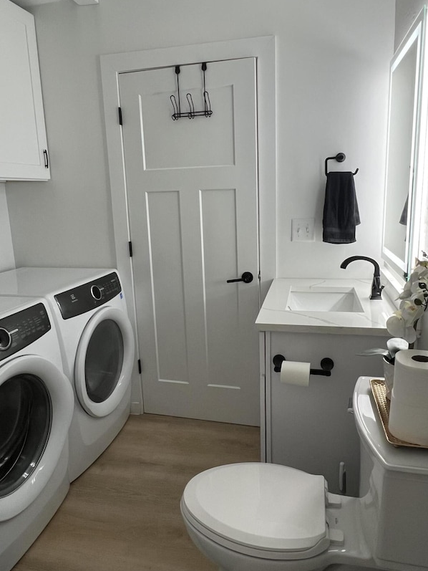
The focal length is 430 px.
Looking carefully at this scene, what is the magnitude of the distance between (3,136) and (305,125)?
1.56 metres

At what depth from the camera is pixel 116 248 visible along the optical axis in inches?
102

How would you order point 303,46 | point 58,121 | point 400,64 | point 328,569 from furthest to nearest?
1. point 58,121
2. point 303,46
3. point 400,64
4. point 328,569

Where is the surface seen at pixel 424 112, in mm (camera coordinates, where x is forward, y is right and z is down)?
(1382, 688, -563)

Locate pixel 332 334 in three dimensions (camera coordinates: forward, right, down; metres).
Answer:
(1.66, 0.46, 0.19)

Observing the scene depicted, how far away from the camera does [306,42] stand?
2.13m

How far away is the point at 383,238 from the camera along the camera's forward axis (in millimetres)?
2187

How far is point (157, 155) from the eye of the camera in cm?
240

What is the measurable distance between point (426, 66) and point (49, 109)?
2054mm

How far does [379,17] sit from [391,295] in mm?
1328

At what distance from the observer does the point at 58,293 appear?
1.97m

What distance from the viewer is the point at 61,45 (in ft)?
7.94

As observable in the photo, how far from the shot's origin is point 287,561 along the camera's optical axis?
3.72 ft

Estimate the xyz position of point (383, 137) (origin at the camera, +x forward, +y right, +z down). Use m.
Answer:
(2.13, 0.85, -0.74)

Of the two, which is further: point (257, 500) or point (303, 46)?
point (303, 46)

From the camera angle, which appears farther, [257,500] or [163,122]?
[163,122]

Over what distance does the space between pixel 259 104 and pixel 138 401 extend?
192 cm

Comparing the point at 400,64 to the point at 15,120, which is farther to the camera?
the point at 15,120

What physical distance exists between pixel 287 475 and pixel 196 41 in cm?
211

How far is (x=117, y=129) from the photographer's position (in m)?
2.42

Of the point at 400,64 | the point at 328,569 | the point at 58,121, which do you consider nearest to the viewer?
the point at 328,569

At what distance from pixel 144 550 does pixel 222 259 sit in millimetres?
1441

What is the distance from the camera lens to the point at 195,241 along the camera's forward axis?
96.6 inches
